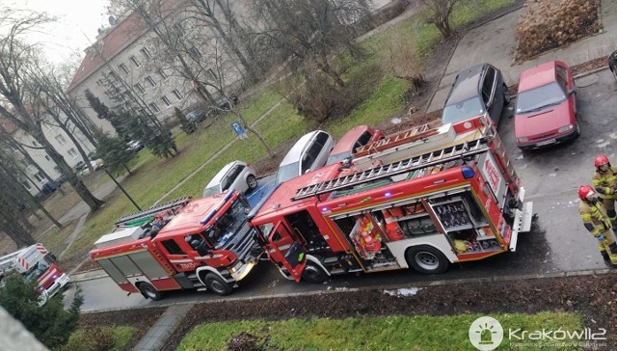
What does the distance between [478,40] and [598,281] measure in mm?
16903

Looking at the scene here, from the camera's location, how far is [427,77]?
67.6 feet

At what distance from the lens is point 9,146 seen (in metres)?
33.1

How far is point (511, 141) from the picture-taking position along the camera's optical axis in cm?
1320

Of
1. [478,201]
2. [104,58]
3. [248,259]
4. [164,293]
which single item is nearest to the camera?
[478,201]

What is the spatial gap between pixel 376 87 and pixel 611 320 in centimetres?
1759

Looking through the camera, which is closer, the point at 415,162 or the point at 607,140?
the point at 415,162

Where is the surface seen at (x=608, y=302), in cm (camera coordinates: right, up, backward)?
(507, -214, -699)

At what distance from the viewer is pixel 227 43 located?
27297mm

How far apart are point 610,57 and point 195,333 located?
15.0 metres

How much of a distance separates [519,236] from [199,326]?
9206 mm

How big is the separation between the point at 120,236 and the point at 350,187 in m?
9.04

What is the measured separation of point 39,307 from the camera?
11461mm

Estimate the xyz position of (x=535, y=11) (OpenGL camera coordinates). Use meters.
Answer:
(9.46, 6.85, -17.23)

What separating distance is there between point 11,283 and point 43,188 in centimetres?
4631

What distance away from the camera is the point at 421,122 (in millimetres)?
16875

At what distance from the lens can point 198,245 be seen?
40.3ft

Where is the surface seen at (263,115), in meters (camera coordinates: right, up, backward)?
(-3.25, 4.37, -29.97)

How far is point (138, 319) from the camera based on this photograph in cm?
1486

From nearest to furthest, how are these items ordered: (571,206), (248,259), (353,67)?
(571,206), (248,259), (353,67)

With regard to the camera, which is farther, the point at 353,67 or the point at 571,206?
the point at 353,67

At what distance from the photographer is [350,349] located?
28.9 ft

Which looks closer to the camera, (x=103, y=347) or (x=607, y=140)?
(x=607, y=140)
